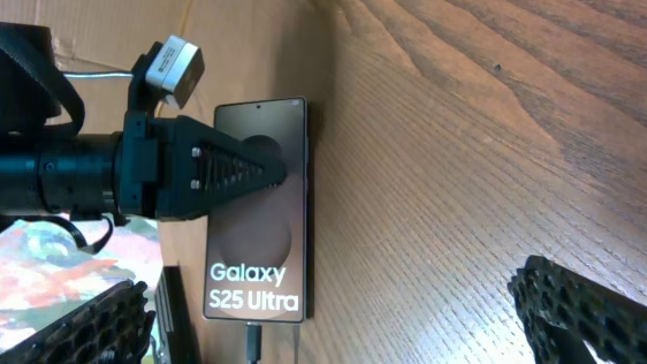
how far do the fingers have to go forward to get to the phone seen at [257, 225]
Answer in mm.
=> 153
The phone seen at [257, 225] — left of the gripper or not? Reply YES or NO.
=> YES
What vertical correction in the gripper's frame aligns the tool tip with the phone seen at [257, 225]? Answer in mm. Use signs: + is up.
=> -78
